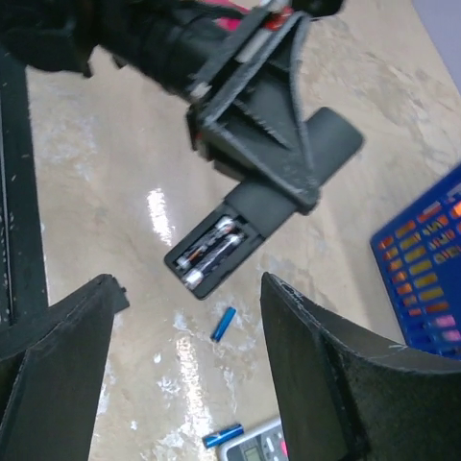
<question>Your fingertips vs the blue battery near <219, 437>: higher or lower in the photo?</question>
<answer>higher</answer>
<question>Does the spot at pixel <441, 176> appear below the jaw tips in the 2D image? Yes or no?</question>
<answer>no</answer>
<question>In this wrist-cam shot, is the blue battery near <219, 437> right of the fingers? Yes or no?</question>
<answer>yes</answer>
